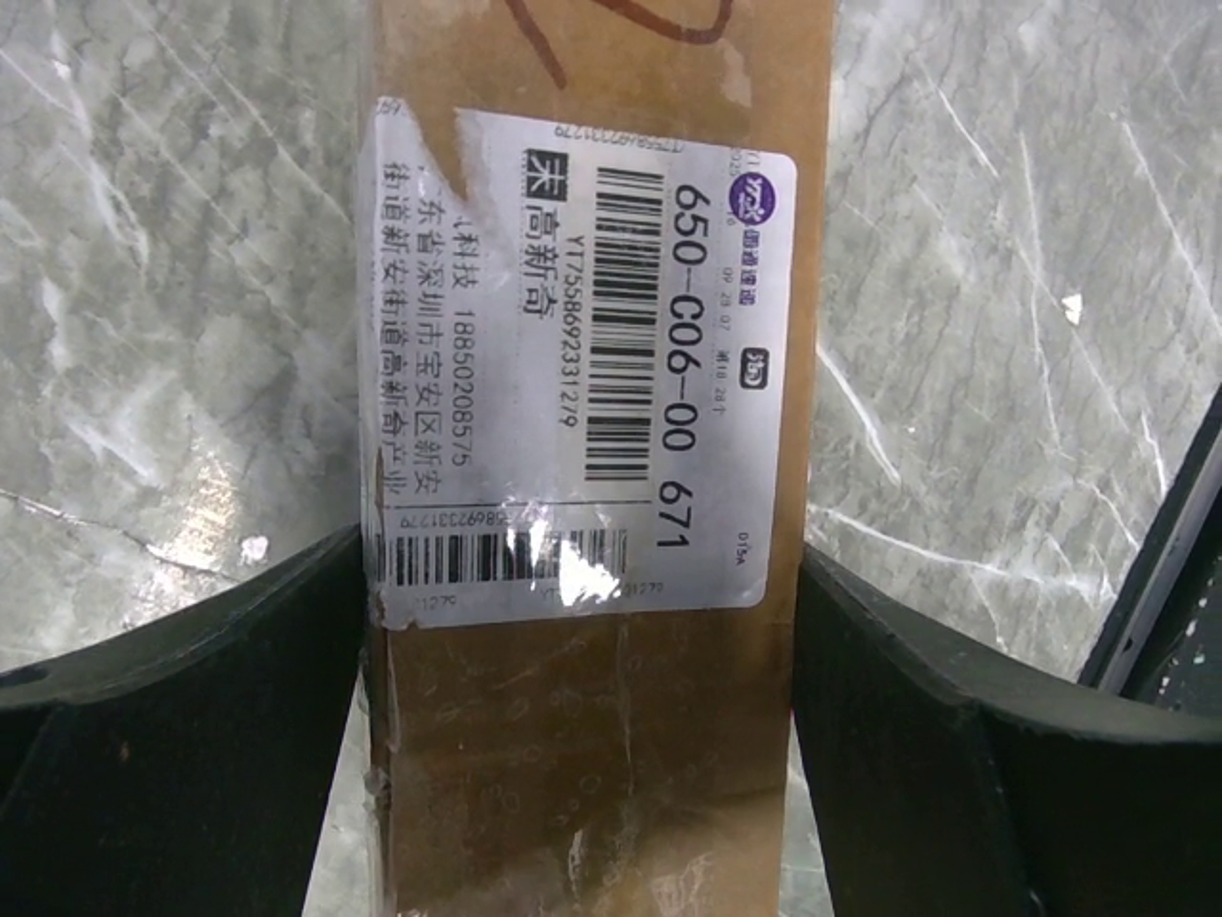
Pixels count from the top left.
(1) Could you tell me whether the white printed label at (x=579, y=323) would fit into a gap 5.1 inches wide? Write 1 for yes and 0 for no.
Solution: 1
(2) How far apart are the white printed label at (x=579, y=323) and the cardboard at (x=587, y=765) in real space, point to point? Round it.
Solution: 3 inches
